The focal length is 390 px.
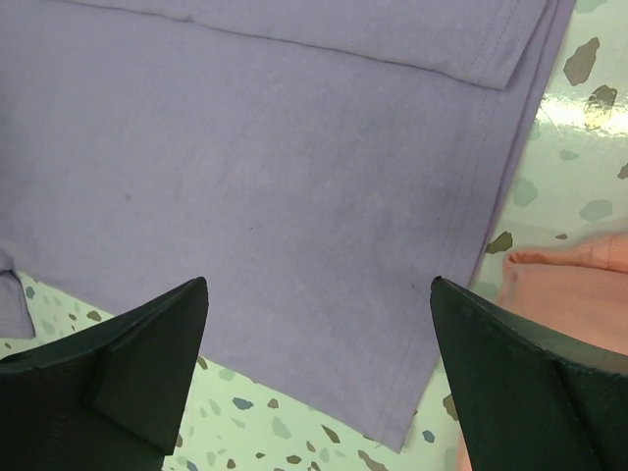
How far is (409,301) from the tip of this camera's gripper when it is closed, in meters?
0.111

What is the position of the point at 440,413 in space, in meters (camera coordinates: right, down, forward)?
(0.078, 0.114, 0.253)

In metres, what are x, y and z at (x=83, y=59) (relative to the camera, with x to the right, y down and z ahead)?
(-0.181, -0.138, 0.289)

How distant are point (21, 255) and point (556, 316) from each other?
1.489 ft

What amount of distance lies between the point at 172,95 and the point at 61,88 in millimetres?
111

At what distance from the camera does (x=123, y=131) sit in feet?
0.959

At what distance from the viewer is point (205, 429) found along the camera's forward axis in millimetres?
340

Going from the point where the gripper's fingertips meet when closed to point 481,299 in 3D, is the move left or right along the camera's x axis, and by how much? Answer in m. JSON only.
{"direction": "right", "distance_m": 0.050}

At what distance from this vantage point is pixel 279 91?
0.787 ft

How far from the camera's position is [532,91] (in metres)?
0.192

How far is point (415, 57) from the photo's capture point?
0.207 metres

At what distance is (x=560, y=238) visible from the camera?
203mm

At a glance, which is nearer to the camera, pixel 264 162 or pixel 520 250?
pixel 520 250

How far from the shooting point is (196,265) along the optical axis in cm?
29.8

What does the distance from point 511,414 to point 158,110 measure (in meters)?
0.282

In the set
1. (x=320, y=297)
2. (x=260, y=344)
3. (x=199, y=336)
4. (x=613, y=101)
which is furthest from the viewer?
(x=260, y=344)

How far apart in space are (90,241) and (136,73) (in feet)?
0.501

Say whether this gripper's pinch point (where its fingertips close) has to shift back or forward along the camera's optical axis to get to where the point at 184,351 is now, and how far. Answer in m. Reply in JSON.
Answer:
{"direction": "back", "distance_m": 0.025}

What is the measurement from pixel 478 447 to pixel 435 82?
176mm

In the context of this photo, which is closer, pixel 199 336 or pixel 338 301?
pixel 199 336

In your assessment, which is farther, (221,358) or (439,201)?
(221,358)

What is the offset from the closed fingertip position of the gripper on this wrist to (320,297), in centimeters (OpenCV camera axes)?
(0.0, 2.1, 11.6)

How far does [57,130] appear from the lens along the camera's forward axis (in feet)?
1.042

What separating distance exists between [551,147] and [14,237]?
45.8 centimetres

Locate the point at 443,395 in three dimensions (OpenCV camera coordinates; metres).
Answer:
(0.079, 0.100, 0.250)

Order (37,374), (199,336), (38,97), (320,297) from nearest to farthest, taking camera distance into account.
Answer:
(37,374), (199,336), (320,297), (38,97)

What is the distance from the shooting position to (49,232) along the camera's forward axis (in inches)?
13.88
